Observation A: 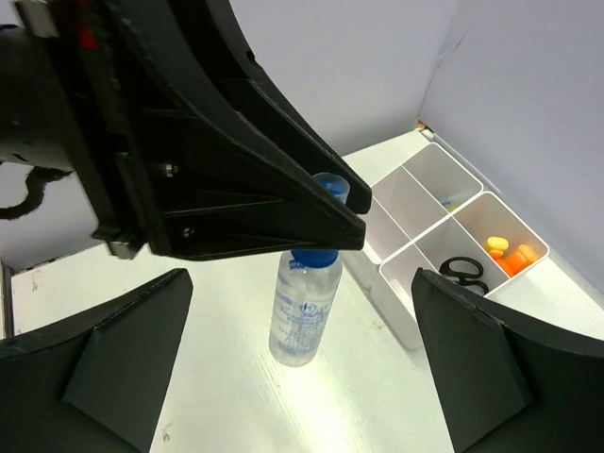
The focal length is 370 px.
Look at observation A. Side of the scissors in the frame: right.
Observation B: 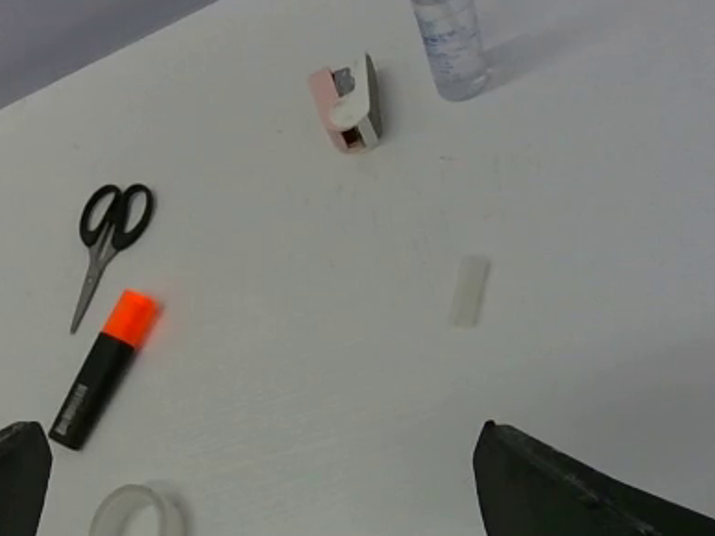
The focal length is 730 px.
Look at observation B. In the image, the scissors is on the left.
